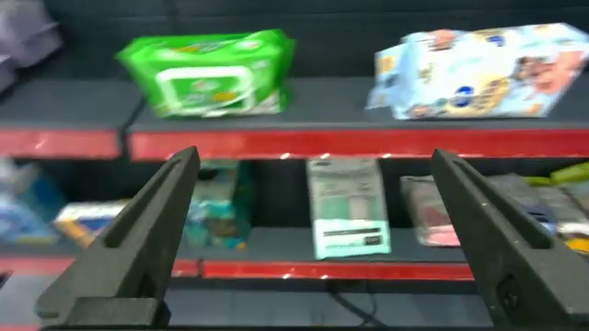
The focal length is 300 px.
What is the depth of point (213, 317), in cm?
92.7
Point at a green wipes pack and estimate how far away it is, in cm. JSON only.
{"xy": [207, 74], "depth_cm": 38.3}
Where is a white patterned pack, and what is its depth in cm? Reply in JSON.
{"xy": [479, 68], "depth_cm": 36.8}
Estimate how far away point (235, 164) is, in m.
0.668
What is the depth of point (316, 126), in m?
0.422
